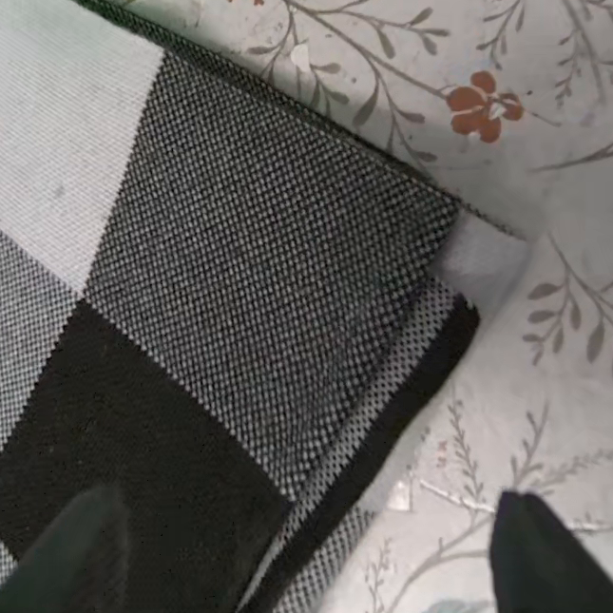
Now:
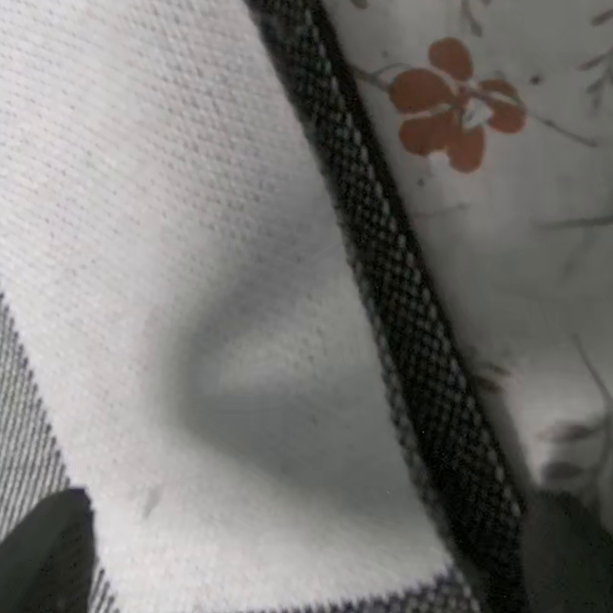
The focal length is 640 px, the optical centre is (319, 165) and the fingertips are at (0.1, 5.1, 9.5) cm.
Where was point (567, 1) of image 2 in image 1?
[546, 54]
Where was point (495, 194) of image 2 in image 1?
[506, 154]
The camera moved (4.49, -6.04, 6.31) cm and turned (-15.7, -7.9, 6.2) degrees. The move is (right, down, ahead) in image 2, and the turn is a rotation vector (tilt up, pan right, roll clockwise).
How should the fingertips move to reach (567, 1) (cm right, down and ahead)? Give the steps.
Same point in image 1: (546, 54)
Lens distortion: small
Without the rotation = (546, 54) rotated by (15.7, 7.9, -6.2) degrees = (655, -190)
Disparity in y = -190 − 1 = -191 px
Pixels from centre = -190 − 165 = -355 px
Depth = (focal length × move down − pixels from centre × move ahead) ÷ disparity = (640 × (-6.04) − (-355) × 6.31) ÷ (-191) = (-3865.6 − (-2240.05)) ÷ (-191) = -1625.55 ÷ (-191) = 8.5 cm
Right of the camera ≈ 3.3 cm
Down from the camera ≈ -2.0 cm
From the fingertips = (right, down, depth) − fingertips = (3.3, -2.0, 8.5) − (0.1, 5.1, 9.5) = (3.2, -7.1, -1.0) cm
Between the fingers? no
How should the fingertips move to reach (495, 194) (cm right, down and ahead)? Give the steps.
Same point in image 1: (506, 154)
Lens distortion: small
Without the rotation = (506, 154) rotated by (15.7, 7.9, -6.2) degrees = (606, -60)
Disparity in y = -60 − 194 = -254 px
Pixels from centre = -60 − 165 = -225 px
Depth = (focal length × move down − pixels from centre × move ahead) ÷ disparity = (640 × (-6.04) − (-225) × 6.31) ÷ (-254) = (-3865.6 − (-1419.75)) ÷ (-254) = -2445.85 ÷ (-254) = 9.6 cm
Right of the camera = (x − centre x) × depth ÷ focal length = (495 − 319) × 9.6 ÷ 640 = 2.6 cm
Down from the camera = (y − centre y) × depth ÷ focal length = (194 − 165) × 9.6 ÷ 640 = 0.4 cm
From the fingertips = (right, down, depth) − fingertips = (2.6, 0.4, 9.6) − (0.1, 5.1, 9.5) = (2.5, -4.7, 0.1) cm
Between the fingers? no
